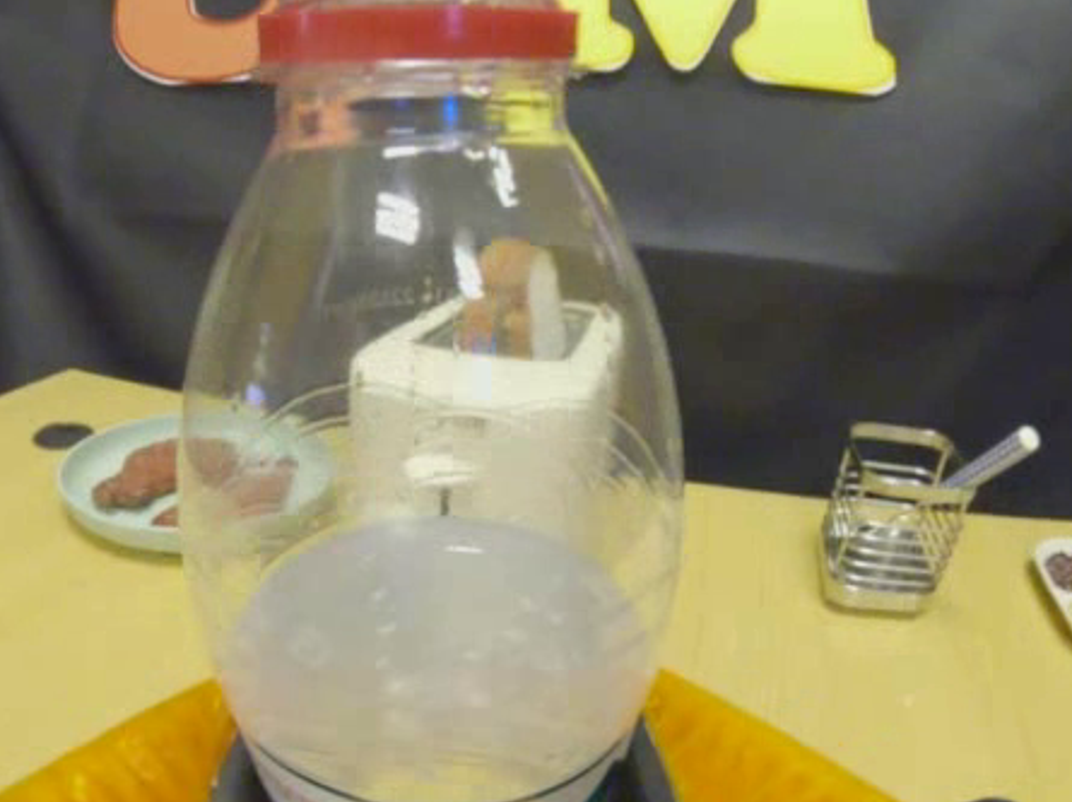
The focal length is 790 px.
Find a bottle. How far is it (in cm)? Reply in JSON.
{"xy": [430, 422], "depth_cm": 7.6}
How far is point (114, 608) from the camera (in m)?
0.401
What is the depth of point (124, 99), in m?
0.802
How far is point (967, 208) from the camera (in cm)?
53.6
